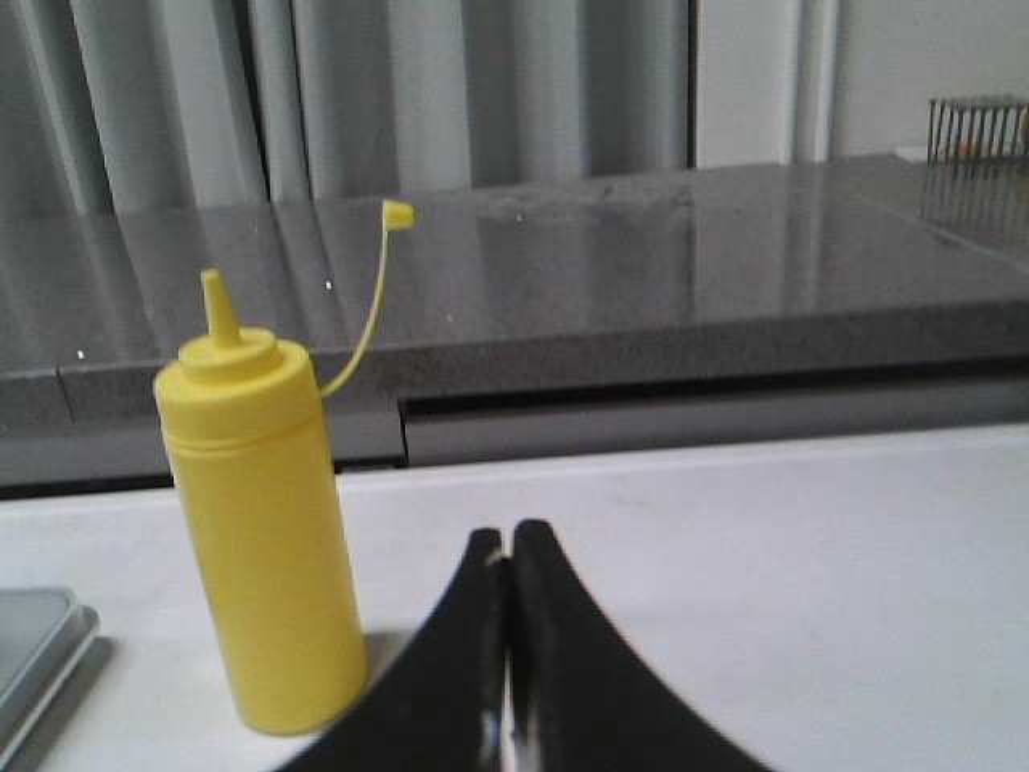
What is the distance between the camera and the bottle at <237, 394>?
28.9 centimeters, roughly.
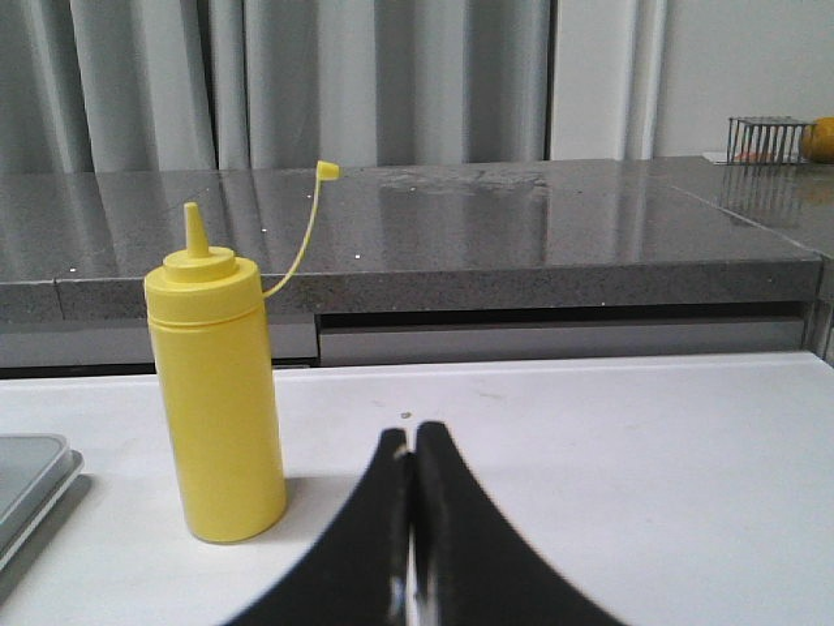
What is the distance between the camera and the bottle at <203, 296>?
32.1 centimeters, roughly.
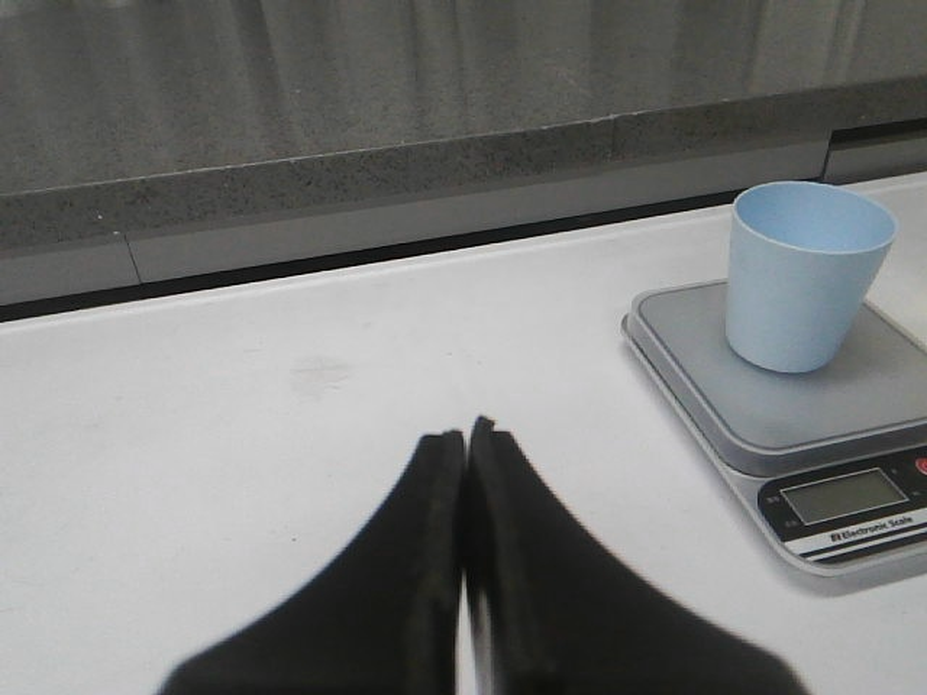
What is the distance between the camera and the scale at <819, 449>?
35.0 centimeters, roughly.
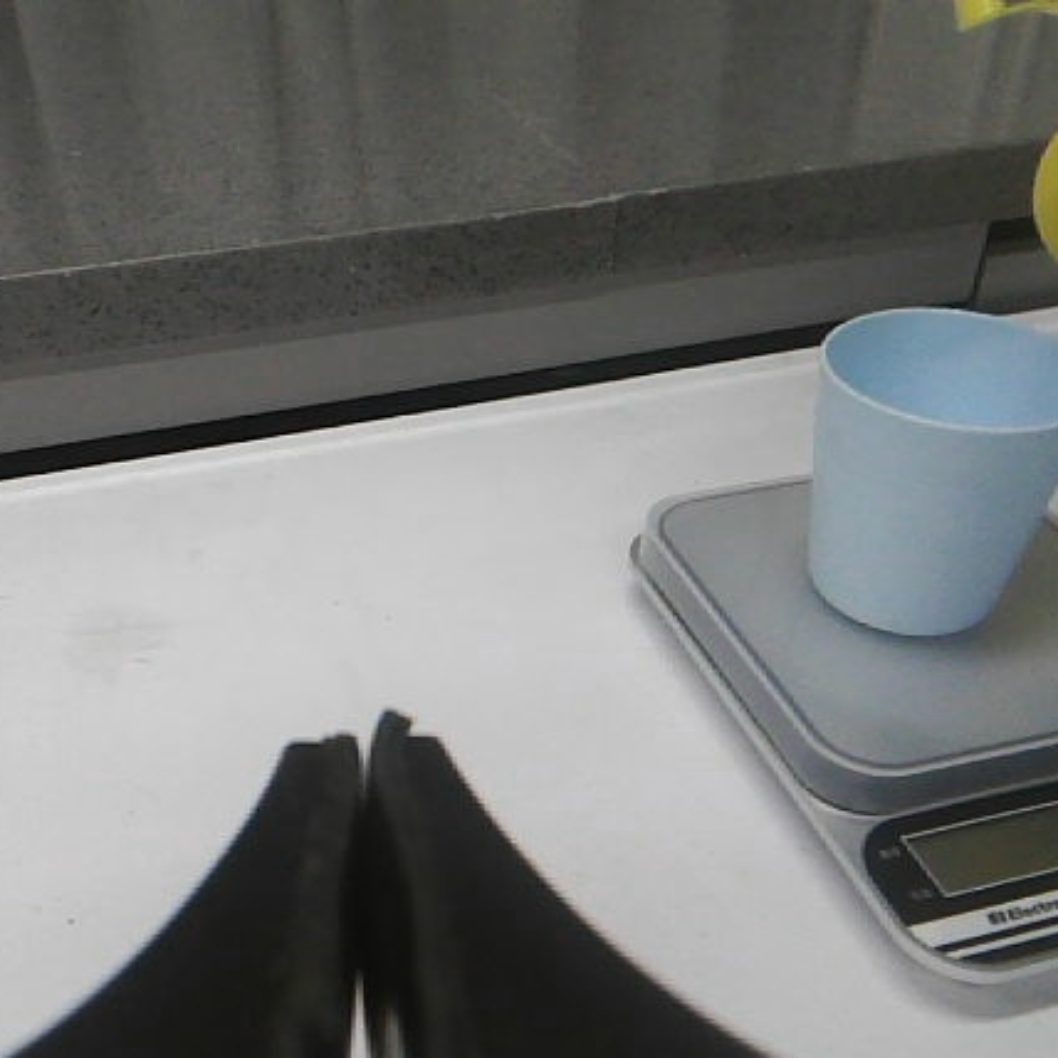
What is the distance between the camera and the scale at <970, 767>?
34.9 centimeters, roughly.
